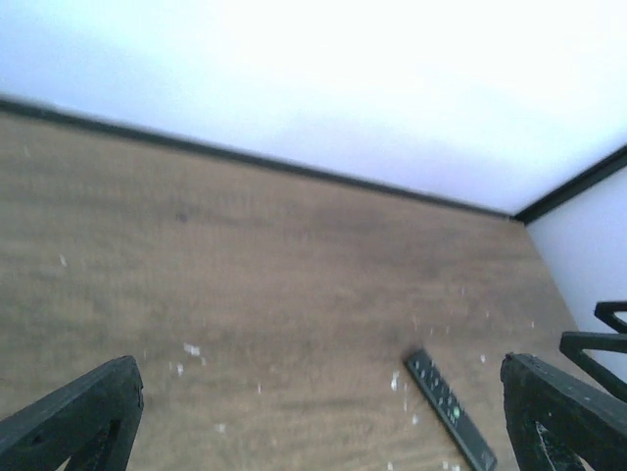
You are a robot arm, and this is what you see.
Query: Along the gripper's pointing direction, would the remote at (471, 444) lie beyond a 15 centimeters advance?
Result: Yep.
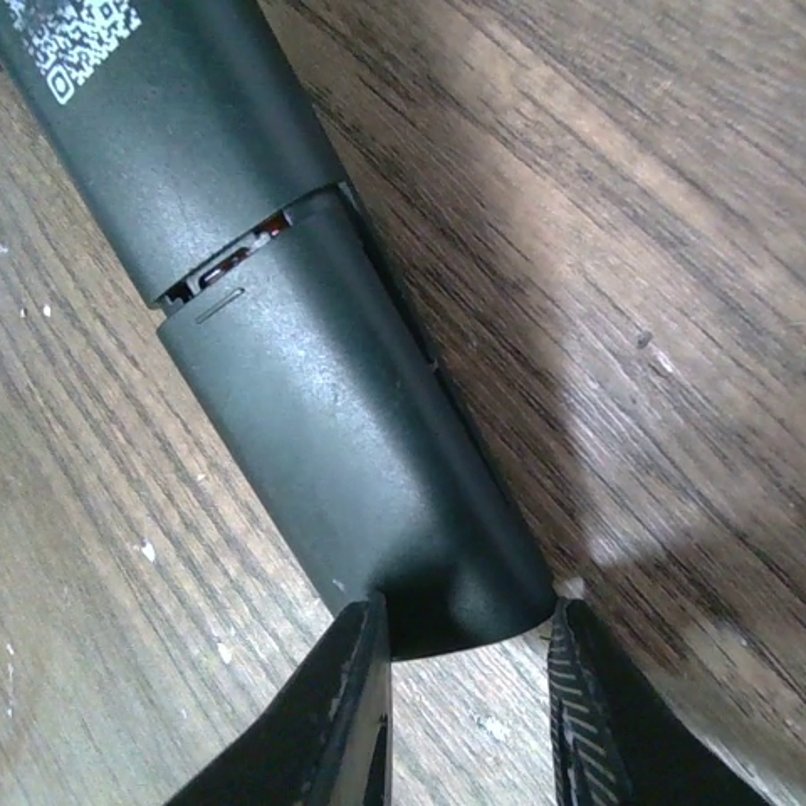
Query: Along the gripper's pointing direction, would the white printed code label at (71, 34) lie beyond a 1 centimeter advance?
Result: Yep.
